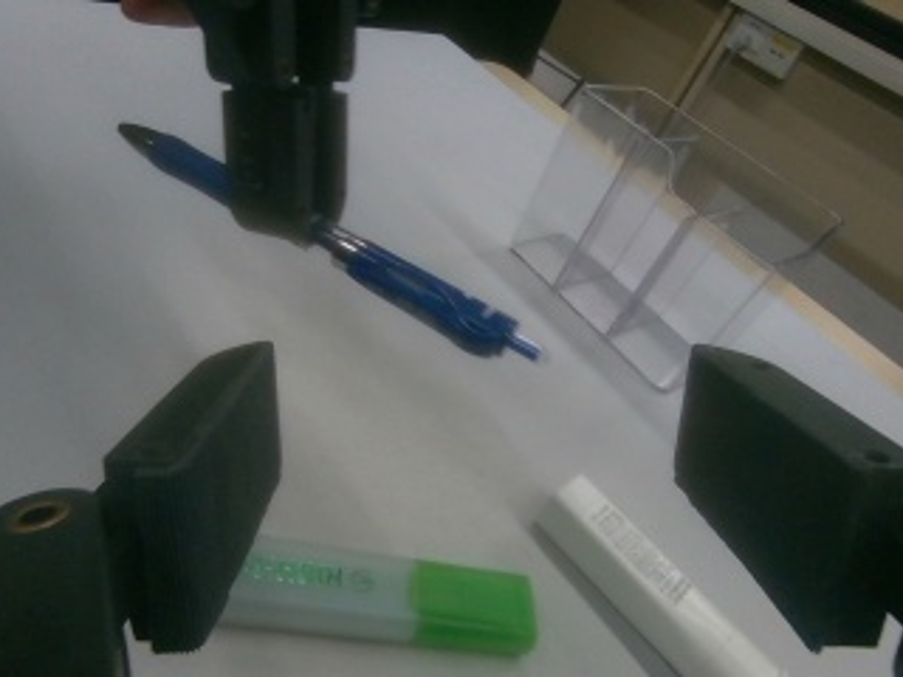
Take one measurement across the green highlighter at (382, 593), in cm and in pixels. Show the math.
Actual size ≈ 2.3 cm
Endpoints: (378, 638), (387, 557)
Size in the image = sqrt((387 - 378)^2 + (638 - 557)^2) = 81 px
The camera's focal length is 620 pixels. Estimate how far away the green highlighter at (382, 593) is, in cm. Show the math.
Distance = focal length * actual size / size in the image = 620 * 2.3 / 81 = 17.6 cm
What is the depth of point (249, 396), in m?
0.084
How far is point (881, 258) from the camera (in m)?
1.426
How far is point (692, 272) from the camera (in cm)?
28.3
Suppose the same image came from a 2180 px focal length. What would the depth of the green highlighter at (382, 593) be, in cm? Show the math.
Distance = focal length * actual size / size in the image = 2180 * 2.3 / 81 = 61.9 cm
